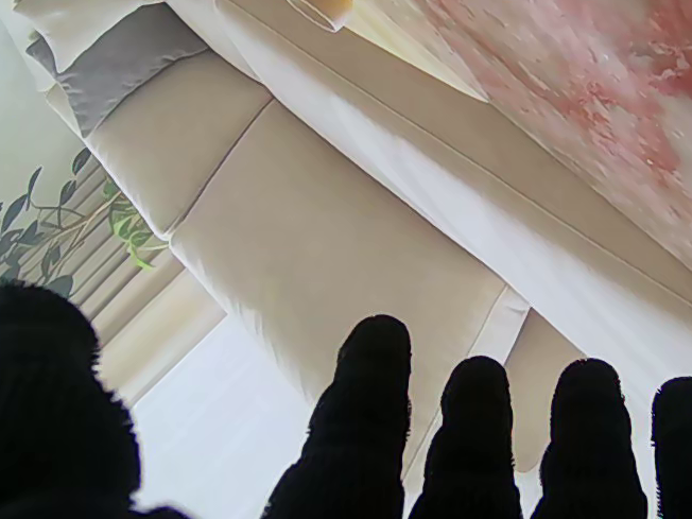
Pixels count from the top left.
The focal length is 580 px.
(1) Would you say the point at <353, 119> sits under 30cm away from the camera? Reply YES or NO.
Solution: NO
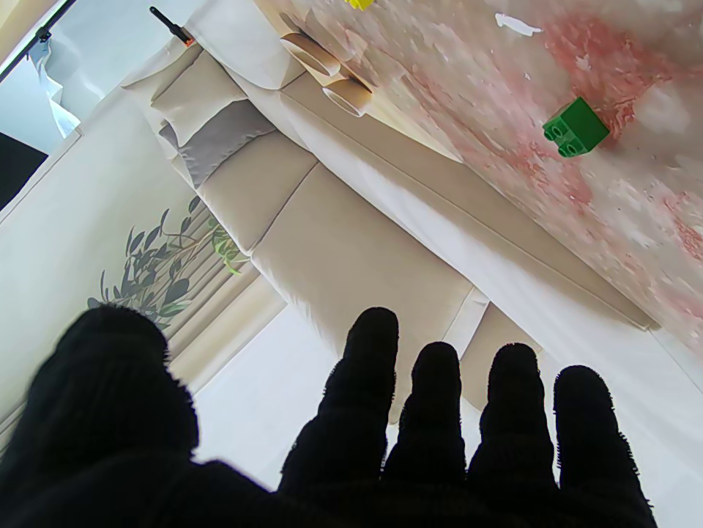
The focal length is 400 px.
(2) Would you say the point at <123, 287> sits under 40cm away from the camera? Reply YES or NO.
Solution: NO
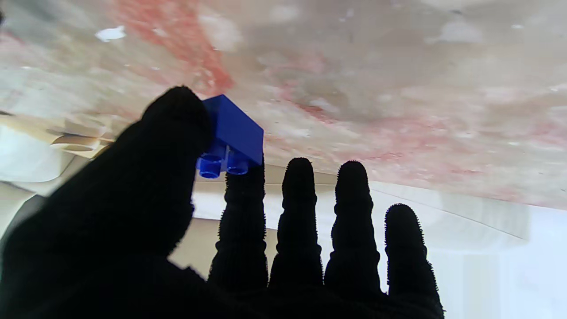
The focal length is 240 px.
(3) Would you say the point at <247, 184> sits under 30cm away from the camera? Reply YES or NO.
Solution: YES
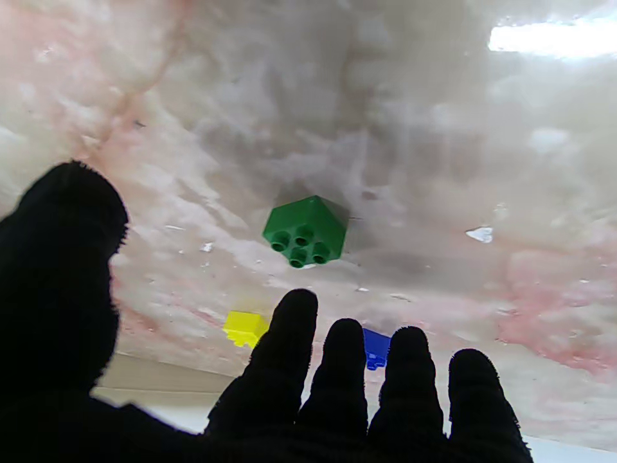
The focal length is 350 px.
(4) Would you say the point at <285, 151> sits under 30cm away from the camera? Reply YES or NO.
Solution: YES
